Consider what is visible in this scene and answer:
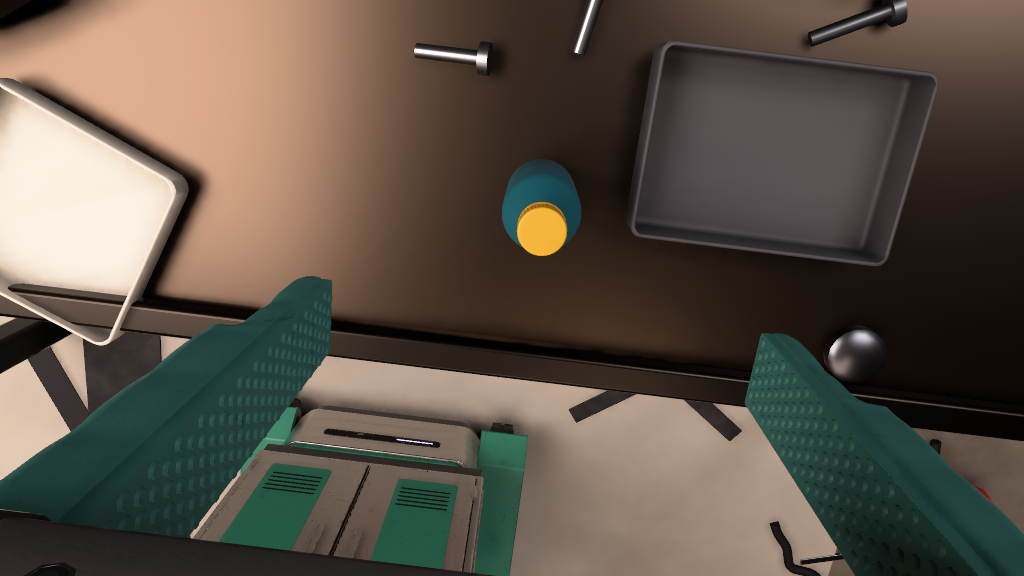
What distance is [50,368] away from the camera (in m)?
1.41

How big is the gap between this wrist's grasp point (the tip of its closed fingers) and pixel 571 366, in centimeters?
31.9

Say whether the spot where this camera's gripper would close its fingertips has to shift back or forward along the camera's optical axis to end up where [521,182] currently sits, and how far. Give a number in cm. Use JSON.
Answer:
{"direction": "forward", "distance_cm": 20.8}

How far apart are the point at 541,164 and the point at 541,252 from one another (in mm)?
103

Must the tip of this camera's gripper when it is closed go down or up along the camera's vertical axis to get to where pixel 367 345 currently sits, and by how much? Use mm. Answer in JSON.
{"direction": "down", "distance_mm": 28}

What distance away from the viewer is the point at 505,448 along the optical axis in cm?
130.2

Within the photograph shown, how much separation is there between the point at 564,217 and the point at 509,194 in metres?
0.05

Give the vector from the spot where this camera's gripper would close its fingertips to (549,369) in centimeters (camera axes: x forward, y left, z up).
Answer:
(31.5, -2.0, -4.6)

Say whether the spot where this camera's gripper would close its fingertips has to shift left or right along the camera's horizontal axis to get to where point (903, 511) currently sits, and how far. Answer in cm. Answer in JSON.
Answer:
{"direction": "right", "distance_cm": 6.2}

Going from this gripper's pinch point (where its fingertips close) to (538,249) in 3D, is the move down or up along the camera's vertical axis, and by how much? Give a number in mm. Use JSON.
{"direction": "up", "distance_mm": 38}

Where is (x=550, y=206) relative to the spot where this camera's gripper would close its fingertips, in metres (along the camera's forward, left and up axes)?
(0.171, -0.012, 0.062)

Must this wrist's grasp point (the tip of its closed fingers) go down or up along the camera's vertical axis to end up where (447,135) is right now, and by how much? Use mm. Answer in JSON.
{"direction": "up", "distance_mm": 127}

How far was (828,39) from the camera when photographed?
1.489 feet

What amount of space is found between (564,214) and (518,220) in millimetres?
34

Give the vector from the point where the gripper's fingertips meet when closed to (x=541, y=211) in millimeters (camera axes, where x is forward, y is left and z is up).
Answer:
(164, -7, 58)

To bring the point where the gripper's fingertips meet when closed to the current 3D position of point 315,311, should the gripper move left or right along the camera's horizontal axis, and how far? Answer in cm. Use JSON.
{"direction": "left", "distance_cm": 6.4}

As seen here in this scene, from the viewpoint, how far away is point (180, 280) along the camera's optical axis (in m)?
0.53

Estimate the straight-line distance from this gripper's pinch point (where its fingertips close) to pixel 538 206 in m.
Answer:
0.18

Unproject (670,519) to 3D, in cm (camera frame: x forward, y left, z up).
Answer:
(146.8, -34.2, -50.0)

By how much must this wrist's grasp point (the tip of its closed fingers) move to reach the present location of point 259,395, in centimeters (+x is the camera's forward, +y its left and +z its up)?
(-5.6, 6.5, -0.7)
